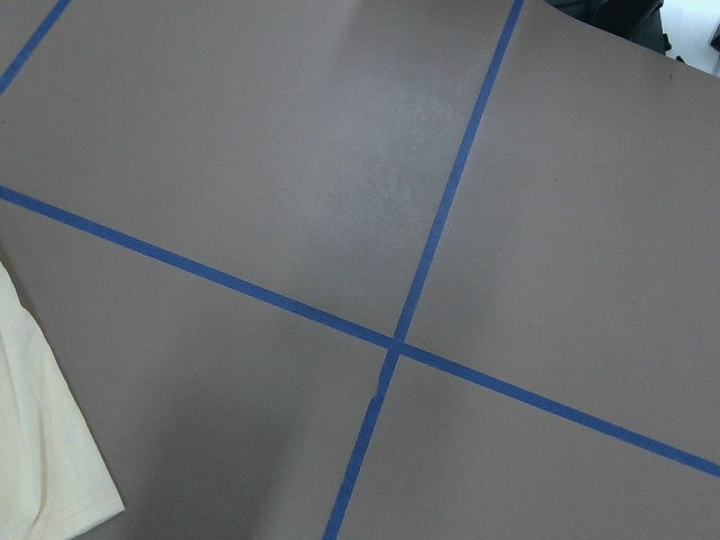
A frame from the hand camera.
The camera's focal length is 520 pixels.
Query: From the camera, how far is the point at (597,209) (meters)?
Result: 0.487
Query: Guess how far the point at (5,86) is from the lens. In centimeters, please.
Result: 45.0
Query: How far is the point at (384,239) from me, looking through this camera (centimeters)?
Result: 45.3
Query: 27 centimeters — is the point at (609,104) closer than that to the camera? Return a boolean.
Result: False
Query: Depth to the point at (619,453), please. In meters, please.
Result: 0.423
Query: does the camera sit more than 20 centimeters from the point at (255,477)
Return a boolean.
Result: True
